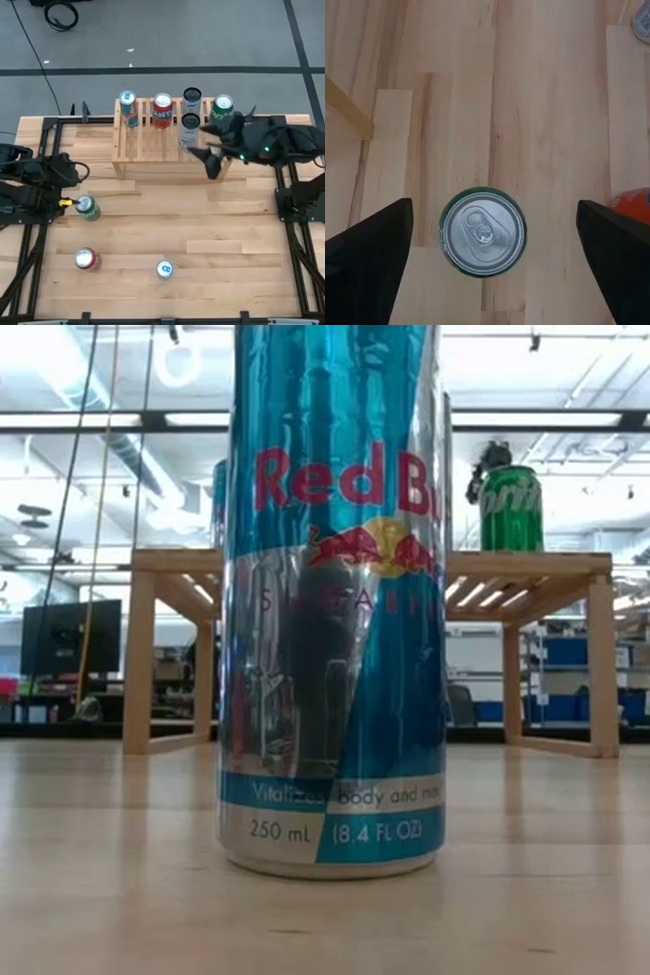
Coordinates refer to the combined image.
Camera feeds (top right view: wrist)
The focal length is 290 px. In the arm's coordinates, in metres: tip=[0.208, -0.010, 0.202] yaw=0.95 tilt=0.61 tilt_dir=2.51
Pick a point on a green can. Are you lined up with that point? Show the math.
Green can: at (481, 231)
Where the gripper would land if it went straight down: (491, 228)
Gap right in the image ≈ -0.006 m
Gap up in the image ≈ -0.002 m
Image right, in the arm's axes = (cos(yaw), sin(yaw)) = (cos(0.95), sin(0.95)) = (0.582, 0.813)
Image up, in the arm's axes = (-sin(yaw), cos(yaw)) = (-0.813, 0.582)
Move = gap right * image right + gap up * image up = -0.006 * (0.582, 0.813) + (-0.002) * (-0.813, 0.582) = (-0.002, -0.006) m
New position = tip + move = (0.208, -0.010) + (-0.002, -0.006) = (0.206, -0.016) m
Distance to move = sqrt((-0.002)^2 + (-0.006)^2) = 0.006 m
Lined up (within 0.02 m)? 0.006 < 0.02, so yes
